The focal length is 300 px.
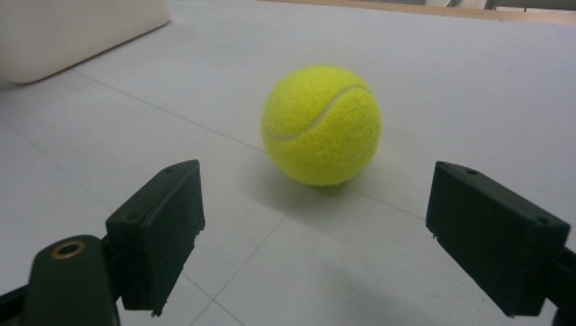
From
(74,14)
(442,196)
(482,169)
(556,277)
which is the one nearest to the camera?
(556,277)

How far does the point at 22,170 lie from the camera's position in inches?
8.98

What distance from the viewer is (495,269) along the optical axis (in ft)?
0.238

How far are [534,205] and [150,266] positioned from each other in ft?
0.292

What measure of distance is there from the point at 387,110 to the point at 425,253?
12.1 centimetres

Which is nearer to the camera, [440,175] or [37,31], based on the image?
[440,175]

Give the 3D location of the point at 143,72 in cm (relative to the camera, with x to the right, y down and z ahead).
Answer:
(-16.4, -10.3, 33.5)

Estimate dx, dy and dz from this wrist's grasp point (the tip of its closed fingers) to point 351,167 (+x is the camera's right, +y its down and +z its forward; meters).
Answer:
(0.023, -0.004, 0.037)

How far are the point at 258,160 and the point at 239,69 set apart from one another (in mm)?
147

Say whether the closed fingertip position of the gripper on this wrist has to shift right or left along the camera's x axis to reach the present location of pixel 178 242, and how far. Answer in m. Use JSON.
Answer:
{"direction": "left", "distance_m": 0.038}

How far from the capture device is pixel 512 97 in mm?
221

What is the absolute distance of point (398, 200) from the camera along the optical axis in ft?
0.543

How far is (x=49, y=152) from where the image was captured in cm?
24.1

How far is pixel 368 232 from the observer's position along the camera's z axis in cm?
15.3

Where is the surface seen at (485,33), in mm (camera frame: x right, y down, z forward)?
(207, -135, 306)

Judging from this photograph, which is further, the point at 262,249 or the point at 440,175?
the point at 262,249

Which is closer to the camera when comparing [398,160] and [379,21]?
[398,160]

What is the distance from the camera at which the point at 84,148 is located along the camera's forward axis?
240mm

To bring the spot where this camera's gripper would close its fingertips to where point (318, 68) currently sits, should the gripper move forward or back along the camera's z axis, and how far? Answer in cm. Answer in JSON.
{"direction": "forward", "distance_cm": 3.8}

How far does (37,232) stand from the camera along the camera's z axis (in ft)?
0.590

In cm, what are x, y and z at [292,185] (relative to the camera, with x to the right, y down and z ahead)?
(0.3, 1.4, 18.4)

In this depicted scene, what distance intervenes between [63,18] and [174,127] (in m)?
0.225

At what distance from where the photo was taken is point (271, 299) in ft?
0.440

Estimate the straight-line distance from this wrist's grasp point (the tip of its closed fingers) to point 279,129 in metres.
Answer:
0.043

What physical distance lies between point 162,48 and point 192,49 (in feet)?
0.159

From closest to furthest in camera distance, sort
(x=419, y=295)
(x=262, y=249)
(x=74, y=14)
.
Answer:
(x=419, y=295) < (x=262, y=249) < (x=74, y=14)

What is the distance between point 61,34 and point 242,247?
355 millimetres
